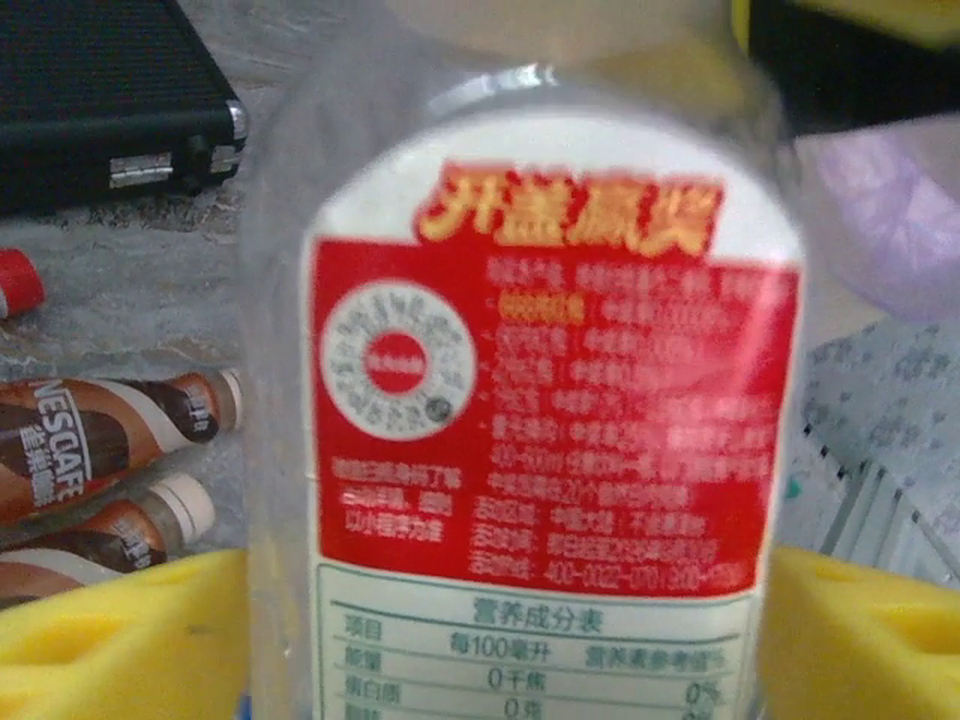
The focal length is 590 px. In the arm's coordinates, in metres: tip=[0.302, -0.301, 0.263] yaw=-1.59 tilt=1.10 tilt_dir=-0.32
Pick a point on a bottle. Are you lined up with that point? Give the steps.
Bottle: at (525, 374)
Spot straight below the gripper: (495, 582)
Offset right in the image ~ -0.020 m, after correcting for the viewing angle (in raw pixels, the point is right of the landing spot)
Offset up in the image ~ 0.010 m
Image right, in the arm's axes = (cos(yaw), sin(yaw)) = (cos(-1.59), sin(-1.59)) = (-0.019, -1.000)
Image up, in the arm's axes = (-sin(yaw), cos(yaw)) = (1.000, -0.019)
Move = offset right * image right + offset up * image up = -0.020 * (-0.019, -1.000) + 0.010 * (1.000, -0.019) = (0.010, 0.020) m
Target = tip + move = (0.302, -0.301) + (0.010, 0.020) = (0.312, -0.281) m
Distance to move = sqrt(0.010**2 + 0.020**2) = 0.022 m
Lined up (within 0.02 m)? 0.022 >= 0.02, so no
